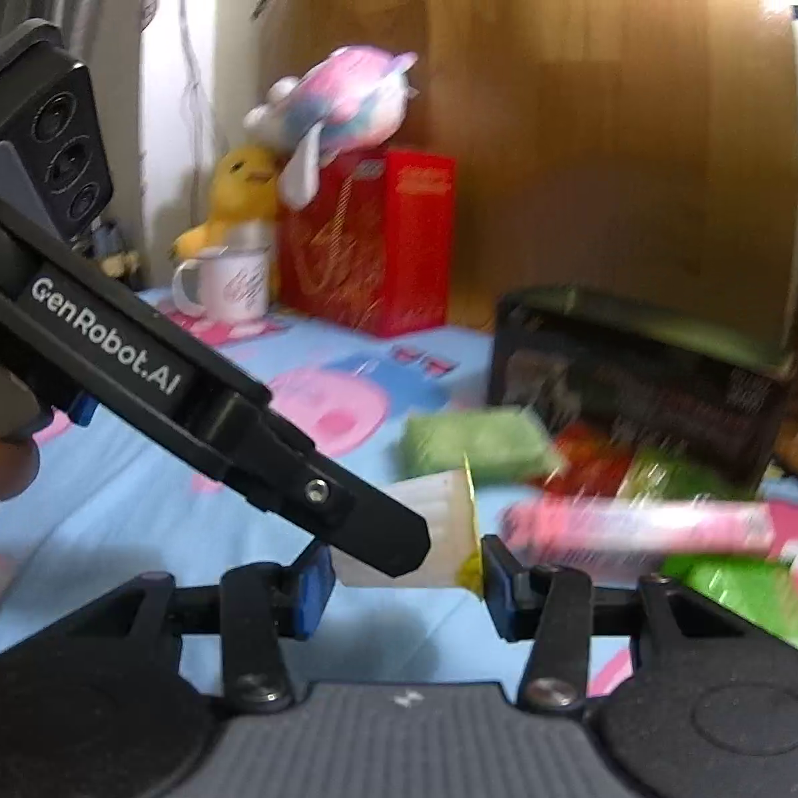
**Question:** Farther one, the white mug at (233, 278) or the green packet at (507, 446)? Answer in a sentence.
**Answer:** Between the white mug at (233, 278) and the green packet at (507, 446), the greater distance from the camera belongs to the white mug.

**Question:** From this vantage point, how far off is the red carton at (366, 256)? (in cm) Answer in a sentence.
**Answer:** The red carton at (366, 256) sits 47.8 cm from the camera.

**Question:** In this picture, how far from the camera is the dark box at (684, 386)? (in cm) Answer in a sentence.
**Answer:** In this image, the depth of the dark box at (684, 386) is roughly 24.7 cm.

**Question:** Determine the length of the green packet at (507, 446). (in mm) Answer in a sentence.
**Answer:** Lengthwise, the green packet at (507, 446) comes in at around 84 mm.

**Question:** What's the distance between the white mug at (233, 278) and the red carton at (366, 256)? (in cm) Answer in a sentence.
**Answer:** Taking depth into account, the white mug at (233, 278) and the red carton at (366, 256) are 15.9 cm apart.

